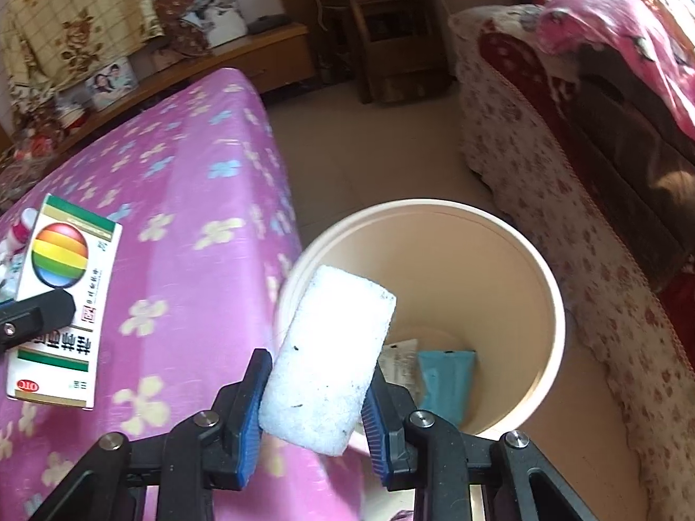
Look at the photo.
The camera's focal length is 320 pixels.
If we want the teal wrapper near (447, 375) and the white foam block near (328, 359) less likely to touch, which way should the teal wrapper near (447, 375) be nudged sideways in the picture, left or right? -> Right
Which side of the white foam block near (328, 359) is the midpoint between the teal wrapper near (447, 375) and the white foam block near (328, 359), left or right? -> Right
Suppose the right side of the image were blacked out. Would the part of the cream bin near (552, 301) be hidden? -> Yes
